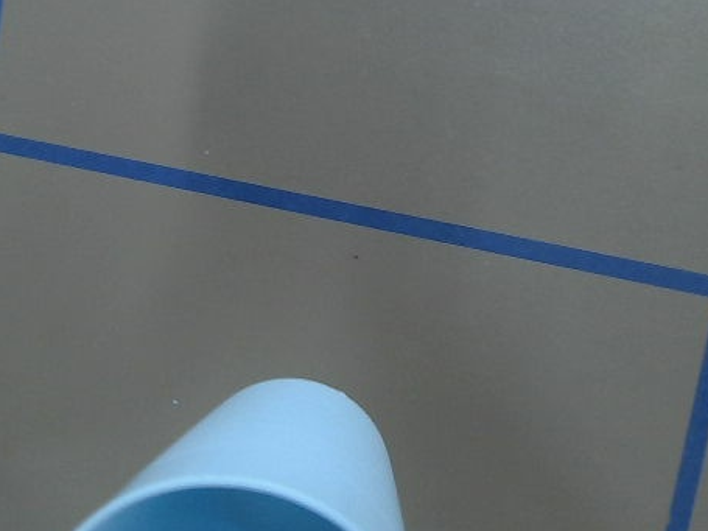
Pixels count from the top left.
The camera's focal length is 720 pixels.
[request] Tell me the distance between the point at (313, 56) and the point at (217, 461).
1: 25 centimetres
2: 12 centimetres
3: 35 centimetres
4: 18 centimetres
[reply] 1
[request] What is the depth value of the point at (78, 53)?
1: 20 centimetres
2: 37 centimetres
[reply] 2
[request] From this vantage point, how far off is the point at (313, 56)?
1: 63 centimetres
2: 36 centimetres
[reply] 2
